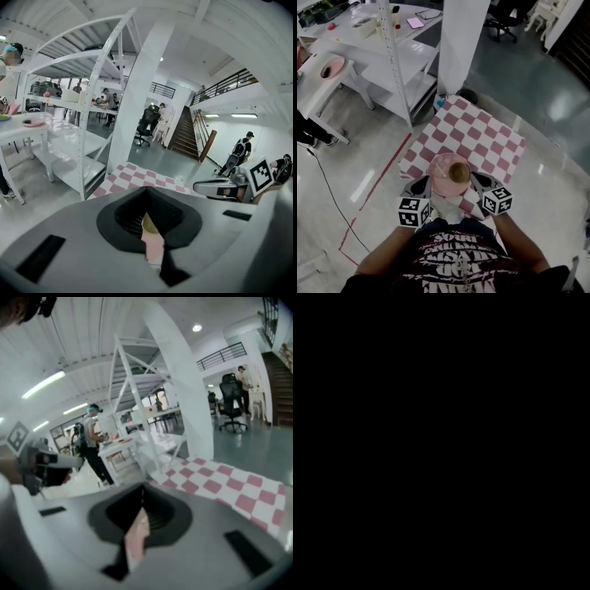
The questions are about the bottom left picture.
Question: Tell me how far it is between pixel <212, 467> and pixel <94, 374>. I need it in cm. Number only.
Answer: 346.6

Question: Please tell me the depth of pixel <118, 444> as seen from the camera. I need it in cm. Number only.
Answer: 137.1

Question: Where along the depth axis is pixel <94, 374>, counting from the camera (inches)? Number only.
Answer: 78.9

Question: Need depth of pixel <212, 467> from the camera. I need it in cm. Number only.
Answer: 43.5

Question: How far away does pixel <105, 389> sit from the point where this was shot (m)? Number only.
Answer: 3.154

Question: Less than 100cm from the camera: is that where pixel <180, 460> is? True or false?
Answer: false

